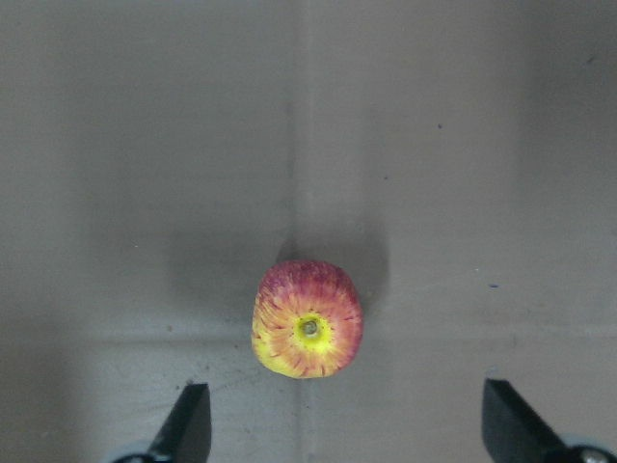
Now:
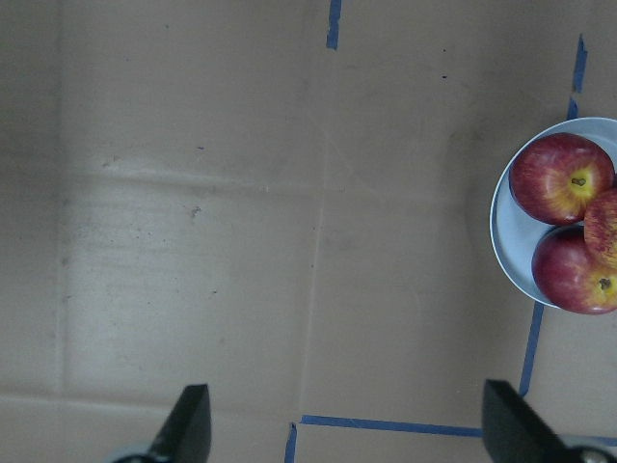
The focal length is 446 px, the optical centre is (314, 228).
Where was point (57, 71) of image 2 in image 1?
[292, 204]
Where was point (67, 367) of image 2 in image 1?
out of view
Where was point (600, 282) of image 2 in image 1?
out of view
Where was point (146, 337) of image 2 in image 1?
out of view
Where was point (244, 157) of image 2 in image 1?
[559, 294]
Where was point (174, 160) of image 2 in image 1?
[460, 308]
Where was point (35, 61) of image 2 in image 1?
[260, 193]
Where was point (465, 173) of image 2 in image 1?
out of view
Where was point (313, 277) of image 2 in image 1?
out of view
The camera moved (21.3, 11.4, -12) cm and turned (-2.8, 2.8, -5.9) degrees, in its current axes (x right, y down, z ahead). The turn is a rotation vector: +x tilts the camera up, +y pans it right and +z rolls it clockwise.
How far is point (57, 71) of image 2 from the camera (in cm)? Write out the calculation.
Match in image 1: (292, 204)
Lens distortion: small
Without the rotation = (292, 204) rotated by (2.8, -2.8, 5.9) degrees = (274, 179)
Shift in x = 274 - 57 = 217 px
Pixels from centre = 274 - 314 = -40 px
Depth = (focal length * move right - pixels from centre * move ahead) / shift = (446 * 21.3 - (-40) * (-12)) / 217 = (9499.8 - 480) / 217 = 9019.8 / 217 = 41.6 cm
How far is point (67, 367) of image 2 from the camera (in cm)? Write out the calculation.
Match in image 1: out of view, so can't triangulate
Estimated depth: about 45.4 cm
